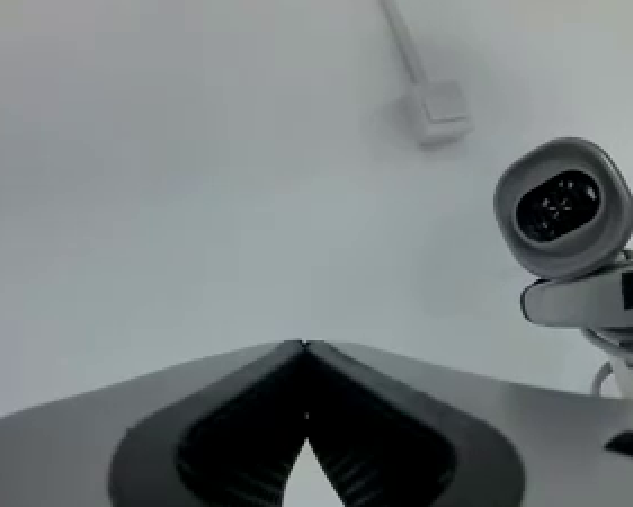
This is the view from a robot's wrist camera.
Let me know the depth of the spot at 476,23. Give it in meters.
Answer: 0.522 m
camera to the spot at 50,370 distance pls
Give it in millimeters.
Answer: 408 mm
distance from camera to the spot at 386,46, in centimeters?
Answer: 49.1 cm
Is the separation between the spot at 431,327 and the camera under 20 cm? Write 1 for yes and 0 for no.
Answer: 0
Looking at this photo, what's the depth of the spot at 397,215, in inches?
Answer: 18.7 in
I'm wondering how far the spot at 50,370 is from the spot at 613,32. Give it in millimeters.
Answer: 1357 mm
